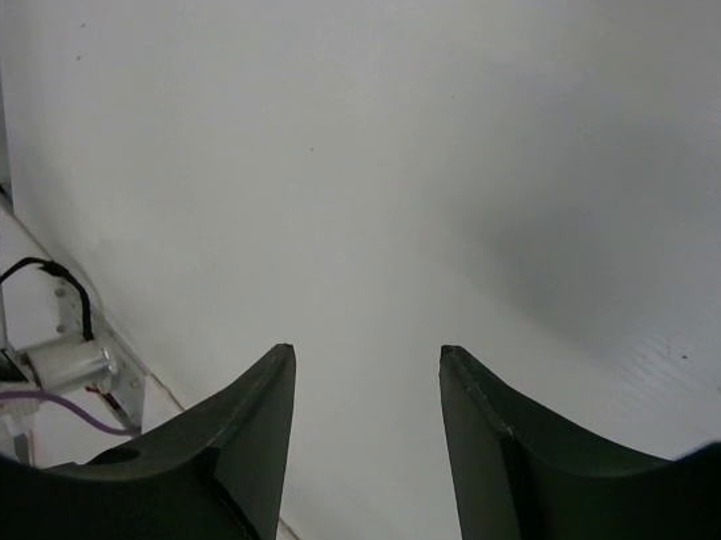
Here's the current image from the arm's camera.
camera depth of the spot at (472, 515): 4 inches.
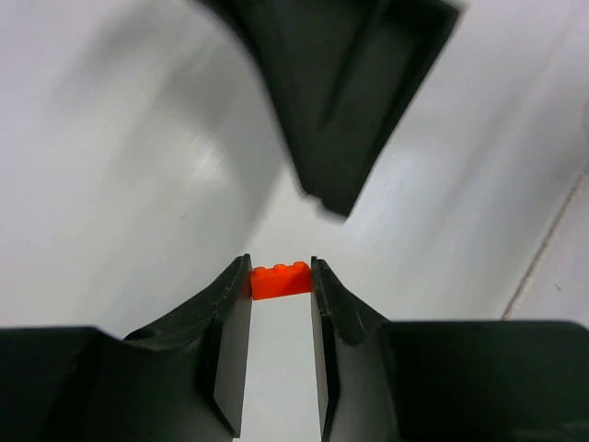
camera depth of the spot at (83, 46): 10 inches.
